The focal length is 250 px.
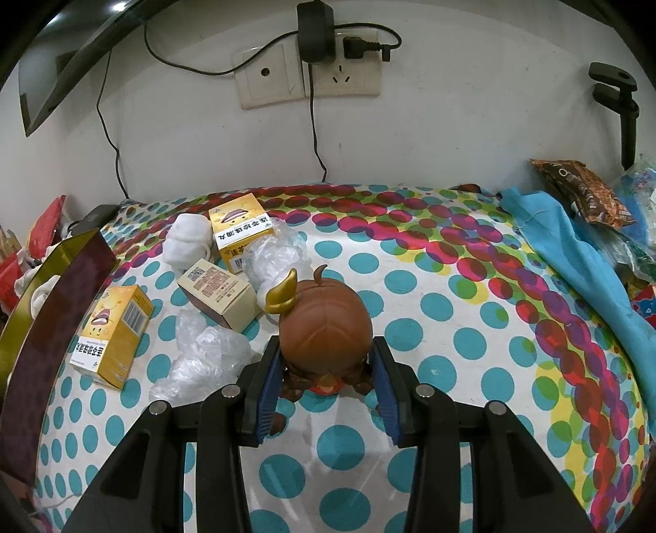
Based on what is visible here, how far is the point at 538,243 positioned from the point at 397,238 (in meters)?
0.157

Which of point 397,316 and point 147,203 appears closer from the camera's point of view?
point 397,316

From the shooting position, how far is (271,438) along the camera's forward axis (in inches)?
4.45

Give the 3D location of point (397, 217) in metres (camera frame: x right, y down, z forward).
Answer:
(0.071, -0.062, 0.245)

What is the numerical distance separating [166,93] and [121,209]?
0.258 meters

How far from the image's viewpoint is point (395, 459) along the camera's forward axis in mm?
100

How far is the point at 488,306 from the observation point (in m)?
0.157

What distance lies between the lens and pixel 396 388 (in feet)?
0.257

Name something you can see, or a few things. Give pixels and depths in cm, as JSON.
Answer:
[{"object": "white sock", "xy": [186, 242], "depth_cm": 19.3}, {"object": "tan box", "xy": [219, 293], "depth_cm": 15.4}, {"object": "brown horned figurine", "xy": [326, 320], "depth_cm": 9.5}, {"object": "polka-dot bench", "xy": [451, 369], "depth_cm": 13.0}]

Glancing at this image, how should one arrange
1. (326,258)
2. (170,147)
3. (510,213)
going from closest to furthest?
(326,258) → (510,213) → (170,147)

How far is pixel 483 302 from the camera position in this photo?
161 millimetres

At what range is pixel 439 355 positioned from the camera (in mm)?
138

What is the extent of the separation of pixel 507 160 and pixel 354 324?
0.317 metres

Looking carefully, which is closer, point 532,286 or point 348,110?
point 532,286

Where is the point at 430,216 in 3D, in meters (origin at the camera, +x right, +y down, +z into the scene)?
(0.107, -0.064, 0.243)

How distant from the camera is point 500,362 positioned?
12.6cm

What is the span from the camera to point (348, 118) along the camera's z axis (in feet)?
0.826

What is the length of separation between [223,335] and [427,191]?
0.275m
